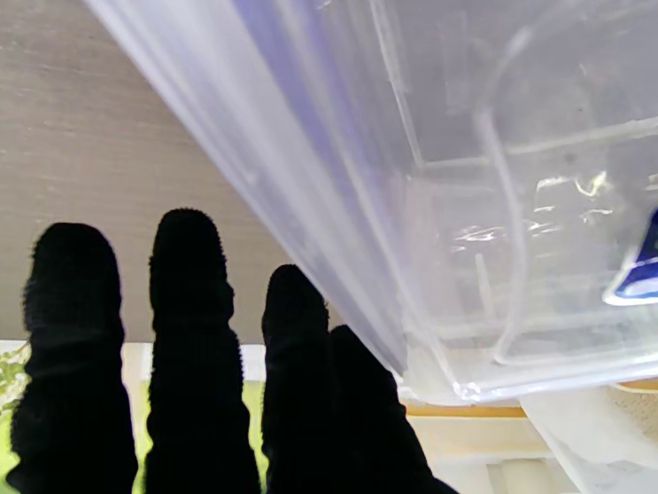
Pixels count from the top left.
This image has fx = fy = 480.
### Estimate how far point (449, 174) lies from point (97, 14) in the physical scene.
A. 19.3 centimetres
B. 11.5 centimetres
B

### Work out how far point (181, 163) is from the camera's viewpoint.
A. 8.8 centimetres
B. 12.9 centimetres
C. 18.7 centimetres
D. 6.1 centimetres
C

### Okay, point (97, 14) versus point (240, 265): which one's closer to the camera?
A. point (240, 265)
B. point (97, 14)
B

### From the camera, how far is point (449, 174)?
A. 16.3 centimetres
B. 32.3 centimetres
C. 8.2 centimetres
A

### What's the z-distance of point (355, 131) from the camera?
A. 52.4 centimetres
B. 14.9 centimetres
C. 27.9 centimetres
B

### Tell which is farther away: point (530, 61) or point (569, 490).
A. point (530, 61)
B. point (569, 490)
B

